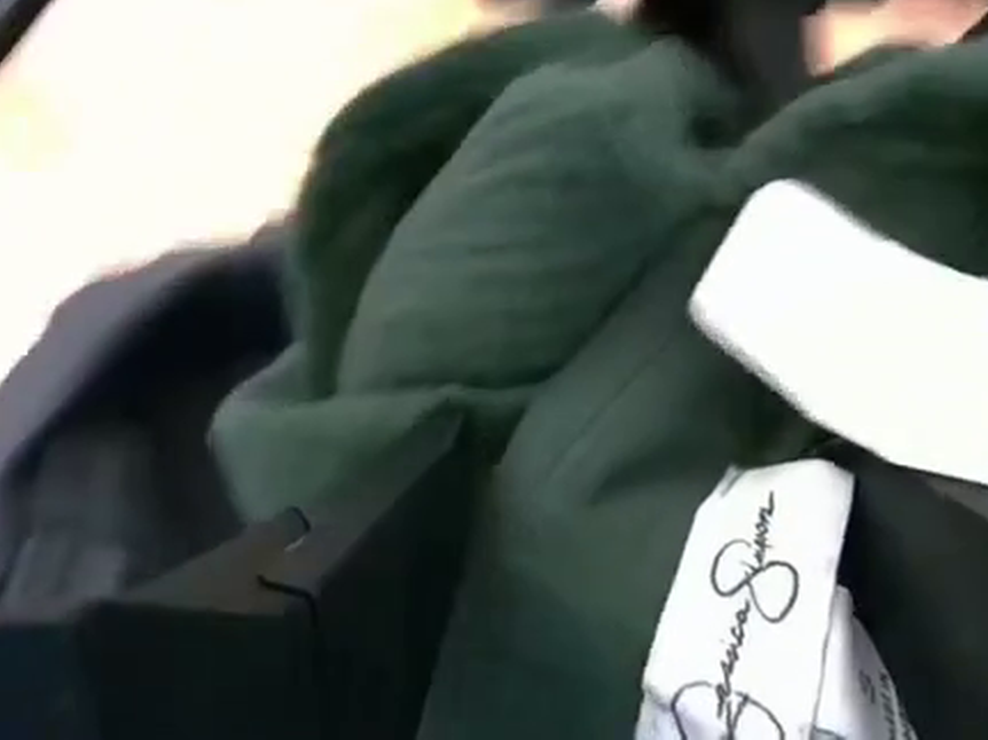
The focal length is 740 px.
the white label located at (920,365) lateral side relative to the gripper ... Right
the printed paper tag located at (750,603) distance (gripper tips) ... 3 centimeters
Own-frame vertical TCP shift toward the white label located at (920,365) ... Up
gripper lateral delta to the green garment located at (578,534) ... Left: 1 centimeter
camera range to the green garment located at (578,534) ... 9 centimeters
